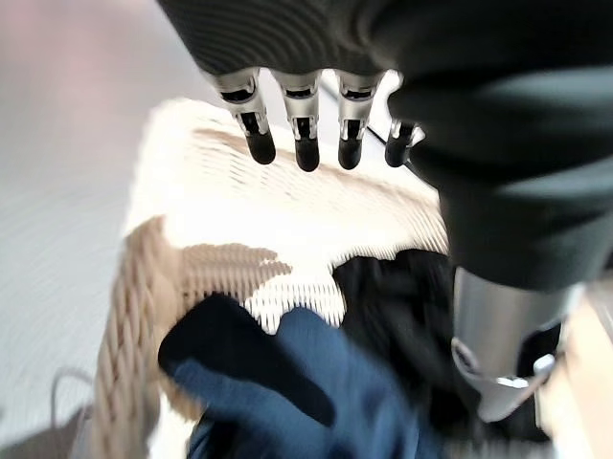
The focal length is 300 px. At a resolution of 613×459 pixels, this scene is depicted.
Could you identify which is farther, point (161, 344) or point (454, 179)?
point (161, 344)

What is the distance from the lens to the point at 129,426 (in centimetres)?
14.1

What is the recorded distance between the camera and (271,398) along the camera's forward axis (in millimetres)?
155

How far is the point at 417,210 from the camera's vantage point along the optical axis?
0.32 metres

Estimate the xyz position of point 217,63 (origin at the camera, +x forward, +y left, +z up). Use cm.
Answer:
(8.2, 2.6, 5.0)

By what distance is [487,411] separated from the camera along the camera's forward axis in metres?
0.10

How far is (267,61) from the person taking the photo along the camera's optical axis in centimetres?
7.8

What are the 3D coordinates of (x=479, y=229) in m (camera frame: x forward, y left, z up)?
(0.062, -0.034, 0.004)

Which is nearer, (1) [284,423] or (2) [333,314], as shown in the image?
(1) [284,423]

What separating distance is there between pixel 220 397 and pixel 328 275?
14.1 cm

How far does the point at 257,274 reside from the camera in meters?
0.24

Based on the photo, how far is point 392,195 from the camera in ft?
1.00

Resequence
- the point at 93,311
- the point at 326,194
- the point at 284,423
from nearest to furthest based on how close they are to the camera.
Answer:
the point at 284,423 < the point at 93,311 < the point at 326,194

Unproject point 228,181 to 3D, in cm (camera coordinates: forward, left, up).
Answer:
(25.9, 7.3, 5.7)

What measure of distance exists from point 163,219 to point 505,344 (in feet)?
0.64

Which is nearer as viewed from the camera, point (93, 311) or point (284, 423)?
point (284, 423)

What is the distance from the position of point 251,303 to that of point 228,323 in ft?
0.16

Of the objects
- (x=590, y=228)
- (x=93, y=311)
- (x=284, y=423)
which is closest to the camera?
(x=590, y=228)

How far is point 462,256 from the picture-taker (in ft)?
0.23

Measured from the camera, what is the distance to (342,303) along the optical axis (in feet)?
0.84

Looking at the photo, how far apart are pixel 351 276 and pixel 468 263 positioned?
0.661ft

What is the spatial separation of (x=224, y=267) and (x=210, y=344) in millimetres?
79

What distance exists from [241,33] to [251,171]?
200 millimetres
